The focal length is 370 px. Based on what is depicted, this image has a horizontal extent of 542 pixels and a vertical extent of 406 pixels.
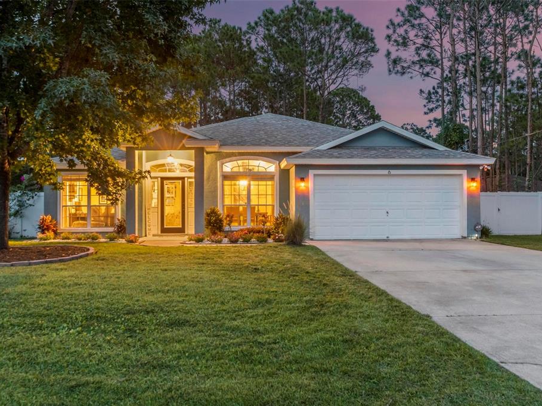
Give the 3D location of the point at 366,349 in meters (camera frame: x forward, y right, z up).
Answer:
(3.12, 0.82, -1.24)

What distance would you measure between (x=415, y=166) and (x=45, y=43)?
988 cm

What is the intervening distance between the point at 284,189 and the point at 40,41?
8064 mm

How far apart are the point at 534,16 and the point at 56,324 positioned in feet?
89.2

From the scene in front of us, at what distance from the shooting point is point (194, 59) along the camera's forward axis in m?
9.01

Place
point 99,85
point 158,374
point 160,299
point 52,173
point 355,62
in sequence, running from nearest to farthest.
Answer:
point 158,374 → point 160,299 → point 99,85 → point 52,173 → point 355,62

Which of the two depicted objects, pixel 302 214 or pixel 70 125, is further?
pixel 302 214

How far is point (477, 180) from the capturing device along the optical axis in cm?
1137

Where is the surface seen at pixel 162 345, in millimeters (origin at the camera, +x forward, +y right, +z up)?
(3205, -945, -1245)

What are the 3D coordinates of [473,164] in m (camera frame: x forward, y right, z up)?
(11.34, 6.28, 1.19)

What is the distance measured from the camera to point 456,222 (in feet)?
37.6

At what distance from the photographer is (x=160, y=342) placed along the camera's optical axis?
3274 mm

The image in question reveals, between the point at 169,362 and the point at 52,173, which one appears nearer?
the point at 169,362

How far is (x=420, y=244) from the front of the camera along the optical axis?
32.9 feet

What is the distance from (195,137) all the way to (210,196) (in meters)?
2.10

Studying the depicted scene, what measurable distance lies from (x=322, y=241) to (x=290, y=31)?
688 inches

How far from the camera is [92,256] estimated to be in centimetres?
784

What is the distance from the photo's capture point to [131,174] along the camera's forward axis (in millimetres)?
9046

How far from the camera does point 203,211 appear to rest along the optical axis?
11.5 metres

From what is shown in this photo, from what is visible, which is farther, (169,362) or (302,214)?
(302,214)

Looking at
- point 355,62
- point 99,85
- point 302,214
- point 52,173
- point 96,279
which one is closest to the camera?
point 96,279

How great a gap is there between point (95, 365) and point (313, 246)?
7.11m

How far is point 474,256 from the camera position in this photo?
26.2 ft
